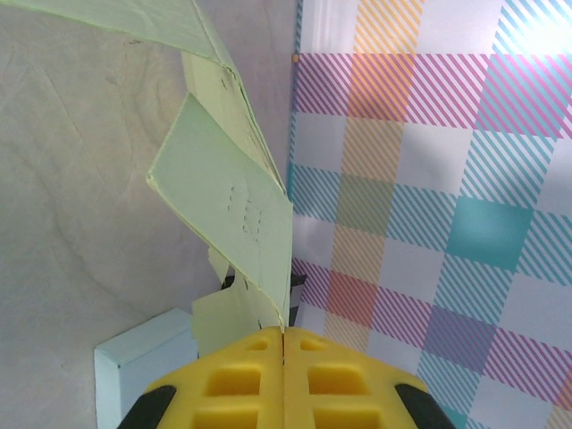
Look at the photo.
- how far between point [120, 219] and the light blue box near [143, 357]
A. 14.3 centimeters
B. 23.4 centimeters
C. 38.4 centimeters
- A
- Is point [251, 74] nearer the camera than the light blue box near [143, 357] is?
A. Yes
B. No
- B
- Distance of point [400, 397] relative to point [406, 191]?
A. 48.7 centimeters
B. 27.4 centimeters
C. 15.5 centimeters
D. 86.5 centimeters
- A
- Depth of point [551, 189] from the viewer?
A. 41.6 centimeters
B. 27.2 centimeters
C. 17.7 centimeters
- A
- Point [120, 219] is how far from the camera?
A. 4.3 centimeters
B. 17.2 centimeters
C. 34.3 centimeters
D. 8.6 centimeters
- C
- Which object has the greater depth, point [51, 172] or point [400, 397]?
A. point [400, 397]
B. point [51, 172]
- B
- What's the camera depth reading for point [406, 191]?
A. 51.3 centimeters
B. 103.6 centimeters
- A
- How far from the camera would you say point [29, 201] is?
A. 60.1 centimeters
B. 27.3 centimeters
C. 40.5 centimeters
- B
